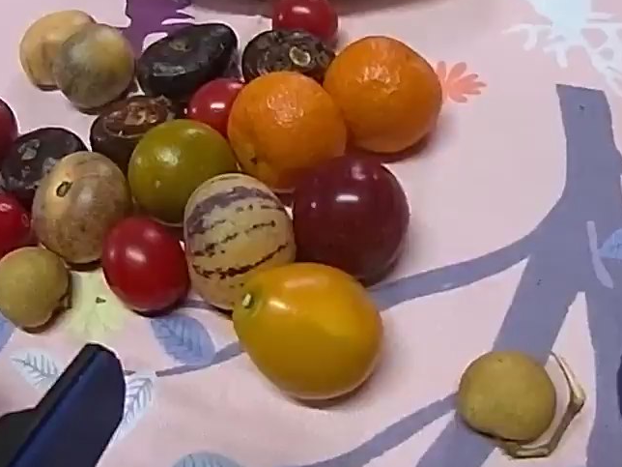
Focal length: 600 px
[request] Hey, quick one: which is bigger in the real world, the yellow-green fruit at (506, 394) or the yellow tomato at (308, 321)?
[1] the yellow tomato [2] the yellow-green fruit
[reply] 1
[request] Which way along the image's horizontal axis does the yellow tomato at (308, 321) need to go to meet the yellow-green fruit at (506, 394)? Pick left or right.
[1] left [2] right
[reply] 2
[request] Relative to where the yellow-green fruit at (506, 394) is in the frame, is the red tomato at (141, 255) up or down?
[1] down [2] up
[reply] 2
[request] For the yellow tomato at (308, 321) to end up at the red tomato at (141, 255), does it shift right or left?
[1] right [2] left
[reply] 2
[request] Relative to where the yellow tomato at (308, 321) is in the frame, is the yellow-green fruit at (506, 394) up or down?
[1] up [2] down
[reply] 2
